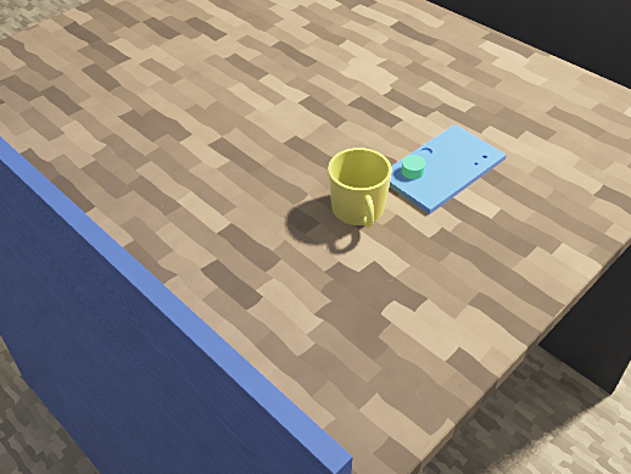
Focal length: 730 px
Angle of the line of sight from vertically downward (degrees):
43
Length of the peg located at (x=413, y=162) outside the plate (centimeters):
1.8
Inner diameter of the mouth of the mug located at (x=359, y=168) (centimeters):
7.8
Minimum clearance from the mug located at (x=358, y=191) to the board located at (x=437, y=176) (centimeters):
2.4
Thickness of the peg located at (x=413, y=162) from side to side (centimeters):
3.3
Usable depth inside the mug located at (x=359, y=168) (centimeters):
7.1
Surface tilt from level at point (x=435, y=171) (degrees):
0
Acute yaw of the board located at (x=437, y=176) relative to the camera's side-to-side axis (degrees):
42
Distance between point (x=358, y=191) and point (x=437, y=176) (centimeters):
16.6
